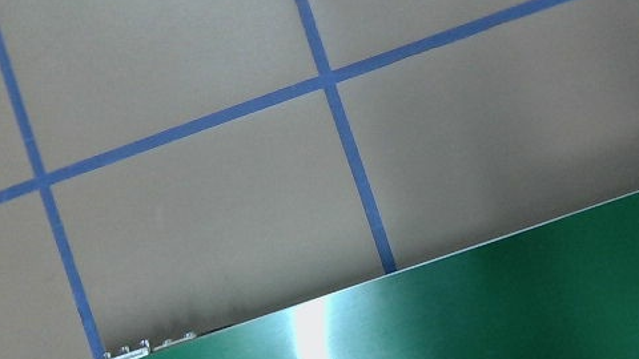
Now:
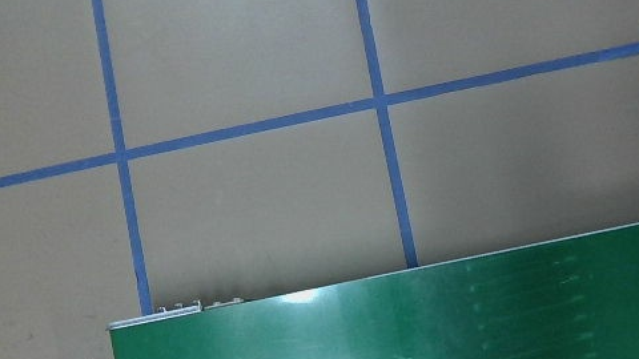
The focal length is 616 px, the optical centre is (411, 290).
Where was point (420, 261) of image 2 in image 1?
[397, 262]
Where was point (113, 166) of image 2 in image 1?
[35, 195]
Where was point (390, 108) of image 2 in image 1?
[340, 86]
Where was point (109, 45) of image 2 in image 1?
[10, 55]
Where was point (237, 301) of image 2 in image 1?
[190, 336]
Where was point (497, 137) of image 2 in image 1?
[468, 104]
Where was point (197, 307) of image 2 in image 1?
[145, 350]
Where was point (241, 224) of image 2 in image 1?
[189, 241]
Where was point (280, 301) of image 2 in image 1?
[239, 330]
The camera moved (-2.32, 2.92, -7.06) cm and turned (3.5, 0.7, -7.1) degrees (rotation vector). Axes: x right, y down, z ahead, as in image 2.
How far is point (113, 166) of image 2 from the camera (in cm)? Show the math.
Match in image 1: (35, 195)
Lens distortion: small
Corrected for the turn = (35, 195) rotated by (-3.5, -0.7, 7.1) degrees = (41, 187)
Parallax in x = 41 - 113 = -72 px
Pixels from centre = 41 - 411 = -370 px
Depth = (focal length × move right - pixels from centre × move ahead) / parallax = (616 × (-2.32) - (-370) × (-7.06)) / (-72) = (-1429.12 - 2612.2) / (-72) = -4041.32 / (-72) = 56.1 cm
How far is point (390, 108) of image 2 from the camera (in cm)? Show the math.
Match in image 1: (340, 86)
Lens distortion: small
Corrected for the turn = (340, 86) rotated by (-3.5, -0.7, 7.1) degrees = (357, 119)
Parallax in x = 357 - 390 = -33 px
Pixels from centre = 357 - 411 = -54 px
Depth = (focal length × move right - pixels from centre × move ahead) / parallax = (616 × (-2.32) - (-54) × (-7.06)) / (-33) = (-1429.12 - 381.24) / (-33) = -1810.36 / (-33) = 54.9 cm
